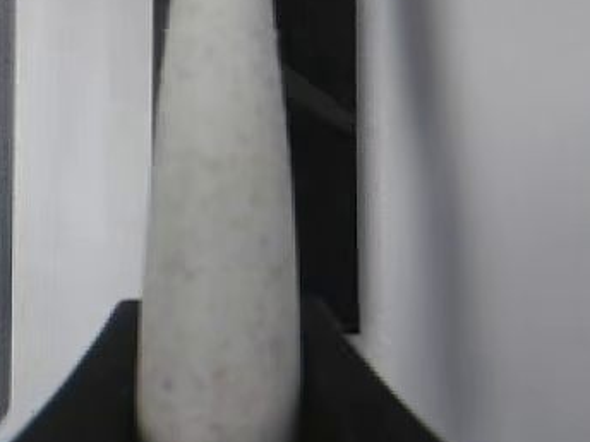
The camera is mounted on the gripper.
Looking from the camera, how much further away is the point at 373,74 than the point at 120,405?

23.8 centimeters

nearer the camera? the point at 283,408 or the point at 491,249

The point at 283,408

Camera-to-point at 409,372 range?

32.6 centimeters

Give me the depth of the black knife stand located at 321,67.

32.4 centimeters

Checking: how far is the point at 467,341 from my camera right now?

32.6 centimeters

